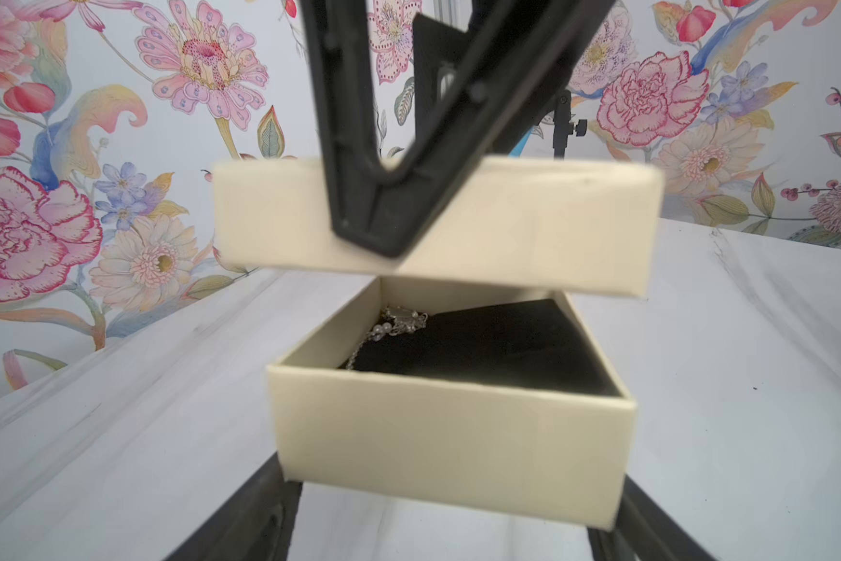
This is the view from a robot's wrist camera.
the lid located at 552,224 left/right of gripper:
right
